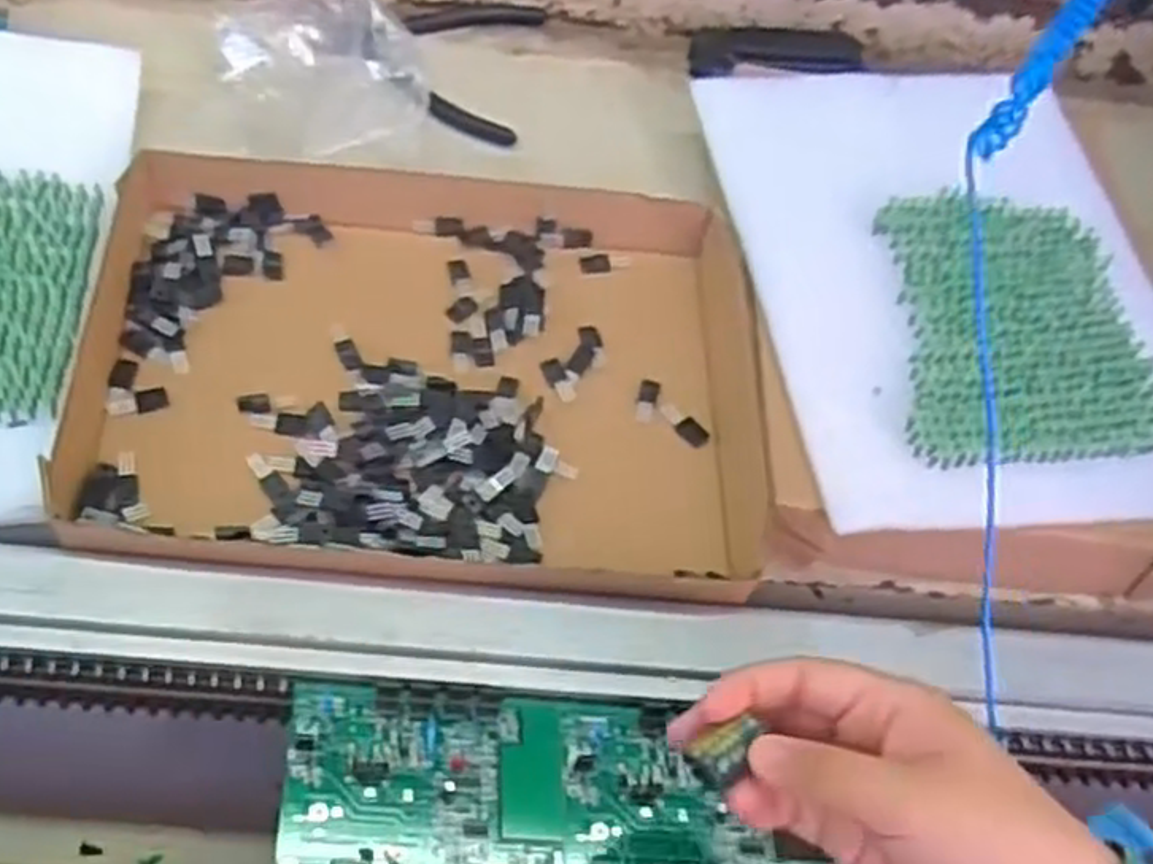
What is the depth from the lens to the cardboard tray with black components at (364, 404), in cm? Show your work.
Opposite edges: (74, 354), (767, 414)
True size across the line of sight: about 34.2 cm
Apparent size = sqrt((767 - 74)^2 + (414 - 354)^2) = 696 px
Focal length: about 1080 px
Distance = focal length * true size / apparent size = 1080 * 34.2 / 696 = 53.1 cm
